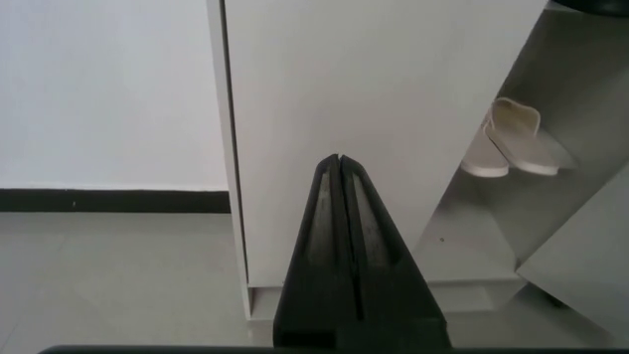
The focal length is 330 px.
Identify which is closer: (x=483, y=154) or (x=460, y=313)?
(x=483, y=154)

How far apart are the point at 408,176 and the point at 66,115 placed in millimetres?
622

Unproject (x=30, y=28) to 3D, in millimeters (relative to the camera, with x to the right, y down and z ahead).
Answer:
(-437, -228, 494)

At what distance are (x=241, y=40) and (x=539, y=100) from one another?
0.56m

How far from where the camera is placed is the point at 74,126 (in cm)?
61.2

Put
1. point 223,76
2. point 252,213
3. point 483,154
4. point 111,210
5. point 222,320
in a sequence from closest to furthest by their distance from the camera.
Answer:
point 223,76 < point 252,213 < point 483,154 < point 222,320 < point 111,210

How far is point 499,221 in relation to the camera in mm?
671

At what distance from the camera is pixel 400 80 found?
0.931ft

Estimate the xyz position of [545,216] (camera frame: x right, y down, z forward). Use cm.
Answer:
(39.4, 6.7, 55.2)

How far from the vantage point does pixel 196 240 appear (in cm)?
73.3

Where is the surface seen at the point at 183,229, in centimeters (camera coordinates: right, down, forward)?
(-30.6, 12.1, 74.9)

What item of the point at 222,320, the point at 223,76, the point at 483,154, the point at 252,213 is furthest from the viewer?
the point at 222,320

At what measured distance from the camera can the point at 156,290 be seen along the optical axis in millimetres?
648

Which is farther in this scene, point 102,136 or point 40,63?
point 102,136

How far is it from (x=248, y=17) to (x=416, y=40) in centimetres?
13.2

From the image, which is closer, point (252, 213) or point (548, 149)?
point (252, 213)

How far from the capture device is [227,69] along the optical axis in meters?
0.26

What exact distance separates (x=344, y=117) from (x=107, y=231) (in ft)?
2.22

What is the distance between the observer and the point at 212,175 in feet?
2.36

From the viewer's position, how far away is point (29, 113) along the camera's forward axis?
58.7cm

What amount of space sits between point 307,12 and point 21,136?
26.77 inches

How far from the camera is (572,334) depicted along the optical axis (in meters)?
0.69

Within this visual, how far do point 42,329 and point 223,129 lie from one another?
59.7 cm
